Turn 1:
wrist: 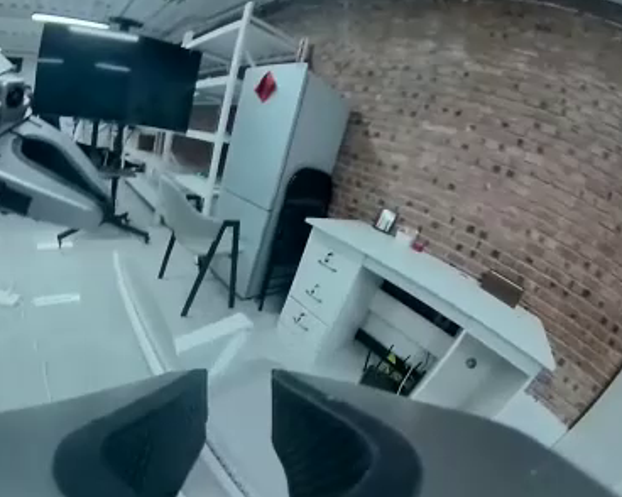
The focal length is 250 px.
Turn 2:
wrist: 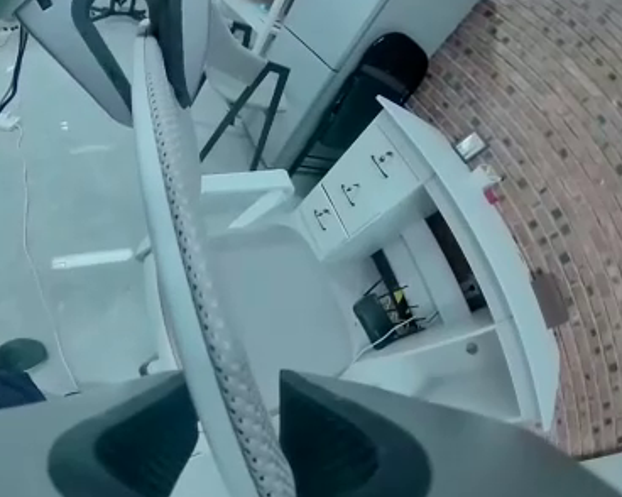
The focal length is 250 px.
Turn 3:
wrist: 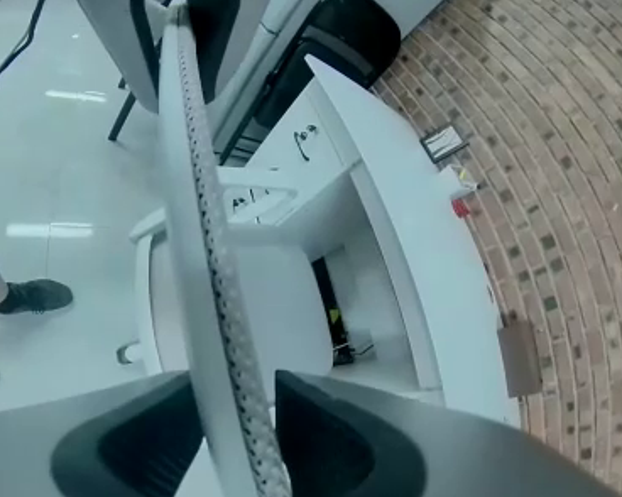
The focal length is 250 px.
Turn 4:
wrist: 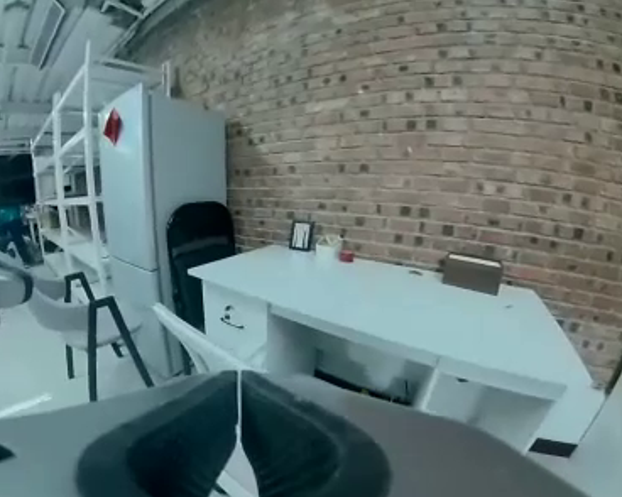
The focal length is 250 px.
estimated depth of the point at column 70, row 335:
0.7m.
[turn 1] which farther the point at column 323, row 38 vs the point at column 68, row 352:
The point at column 323, row 38.
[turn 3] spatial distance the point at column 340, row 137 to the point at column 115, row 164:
0.9m.
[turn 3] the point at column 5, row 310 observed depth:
0.3m.
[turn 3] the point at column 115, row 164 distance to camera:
0.8m.
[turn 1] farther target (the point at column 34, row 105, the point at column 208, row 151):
The point at column 208, row 151.
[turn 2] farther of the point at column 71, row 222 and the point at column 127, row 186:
The point at column 127, row 186.
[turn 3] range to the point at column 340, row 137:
0.6m.
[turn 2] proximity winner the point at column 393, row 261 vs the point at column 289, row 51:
The point at column 289, row 51.
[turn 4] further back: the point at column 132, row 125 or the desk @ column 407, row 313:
The point at column 132, row 125.
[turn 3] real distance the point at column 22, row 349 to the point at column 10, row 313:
0.1m.
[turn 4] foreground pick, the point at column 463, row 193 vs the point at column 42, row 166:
The point at column 463, row 193.
